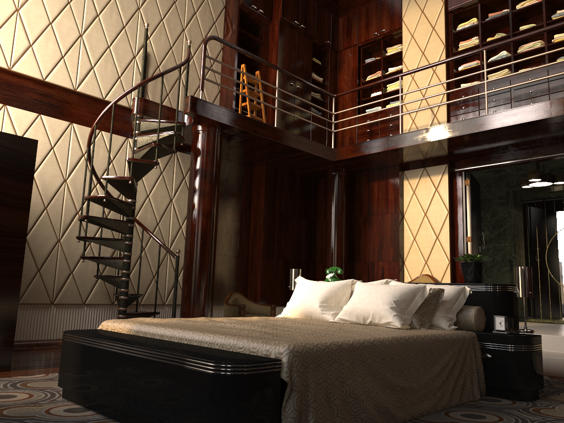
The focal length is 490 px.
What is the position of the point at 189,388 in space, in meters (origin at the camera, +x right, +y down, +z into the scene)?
(-0.32, 0.61, 1.69)

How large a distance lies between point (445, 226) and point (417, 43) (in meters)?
2.47

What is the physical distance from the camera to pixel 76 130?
15.9ft

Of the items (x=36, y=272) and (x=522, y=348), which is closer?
(x=522, y=348)

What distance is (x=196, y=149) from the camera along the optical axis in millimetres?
4875

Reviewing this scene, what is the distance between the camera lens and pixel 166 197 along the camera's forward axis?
218 inches

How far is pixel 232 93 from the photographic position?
608 centimetres

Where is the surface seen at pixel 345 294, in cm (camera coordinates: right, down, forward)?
(41, 54, 318)

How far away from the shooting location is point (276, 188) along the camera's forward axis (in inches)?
256

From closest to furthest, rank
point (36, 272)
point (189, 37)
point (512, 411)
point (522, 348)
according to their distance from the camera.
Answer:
1. point (512, 411)
2. point (522, 348)
3. point (36, 272)
4. point (189, 37)

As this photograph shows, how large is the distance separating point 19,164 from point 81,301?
6.16ft

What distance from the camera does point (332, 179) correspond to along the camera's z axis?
6.45 m

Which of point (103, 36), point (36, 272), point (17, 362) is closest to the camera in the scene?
point (17, 362)

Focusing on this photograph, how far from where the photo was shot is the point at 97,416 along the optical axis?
2.10 metres

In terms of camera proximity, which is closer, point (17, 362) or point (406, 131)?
point (17, 362)

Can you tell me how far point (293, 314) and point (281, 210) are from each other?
3310 mm

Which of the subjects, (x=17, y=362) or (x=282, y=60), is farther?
(x=282, y=60)

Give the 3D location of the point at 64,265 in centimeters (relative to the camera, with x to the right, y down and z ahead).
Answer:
(-207, 52, 466)

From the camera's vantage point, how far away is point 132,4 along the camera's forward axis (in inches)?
214

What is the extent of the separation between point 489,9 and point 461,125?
2.12 m

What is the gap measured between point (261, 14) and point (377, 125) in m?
2.15

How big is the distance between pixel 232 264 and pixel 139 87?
2.60 m

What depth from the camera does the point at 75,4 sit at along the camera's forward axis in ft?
16.3
